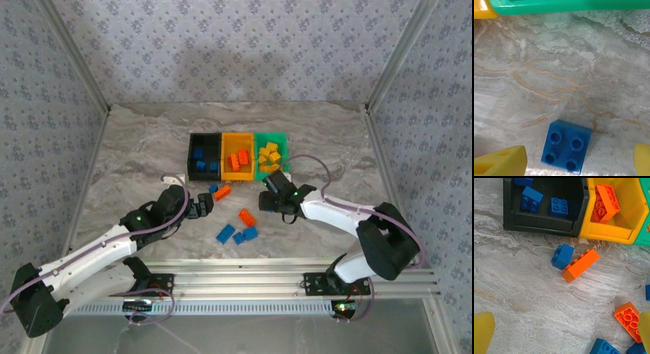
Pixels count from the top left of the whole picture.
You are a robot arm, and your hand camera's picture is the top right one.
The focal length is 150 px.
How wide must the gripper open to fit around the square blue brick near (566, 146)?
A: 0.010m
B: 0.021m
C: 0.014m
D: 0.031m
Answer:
D: 0.031m
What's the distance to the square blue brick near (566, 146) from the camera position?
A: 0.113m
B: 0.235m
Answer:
A: 0.113m
